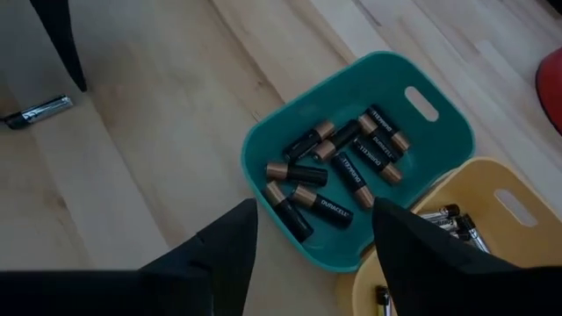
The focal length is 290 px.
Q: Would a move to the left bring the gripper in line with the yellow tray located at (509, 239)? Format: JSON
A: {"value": false}
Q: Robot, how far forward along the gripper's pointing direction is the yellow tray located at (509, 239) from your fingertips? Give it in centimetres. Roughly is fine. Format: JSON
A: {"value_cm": 8}
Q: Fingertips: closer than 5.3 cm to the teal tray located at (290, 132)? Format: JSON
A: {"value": false}
